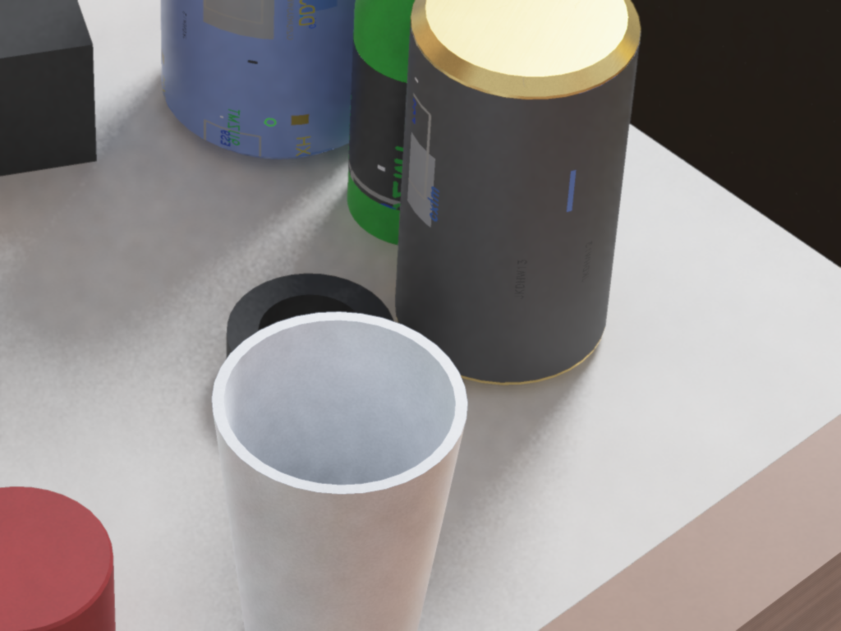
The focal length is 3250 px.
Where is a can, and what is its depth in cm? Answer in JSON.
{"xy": [513, 180], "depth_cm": 93.0}
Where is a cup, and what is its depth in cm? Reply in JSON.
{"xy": [337, 432], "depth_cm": 89.4}
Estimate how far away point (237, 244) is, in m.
1.033
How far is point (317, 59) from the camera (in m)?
1.030
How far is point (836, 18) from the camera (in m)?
1.388
